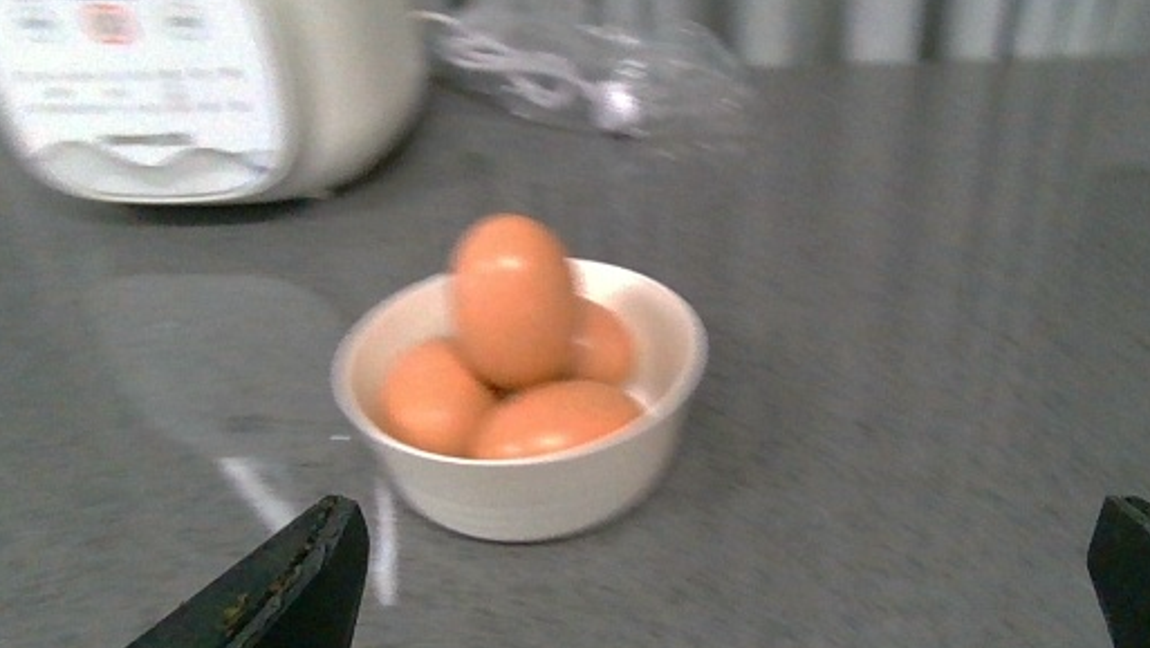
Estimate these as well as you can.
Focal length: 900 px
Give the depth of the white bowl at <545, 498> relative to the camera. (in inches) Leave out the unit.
10.6

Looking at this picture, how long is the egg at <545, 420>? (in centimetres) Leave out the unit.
5.1

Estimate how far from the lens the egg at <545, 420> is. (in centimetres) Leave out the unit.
27.5

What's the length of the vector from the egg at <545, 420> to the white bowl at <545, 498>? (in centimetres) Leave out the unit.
2.4

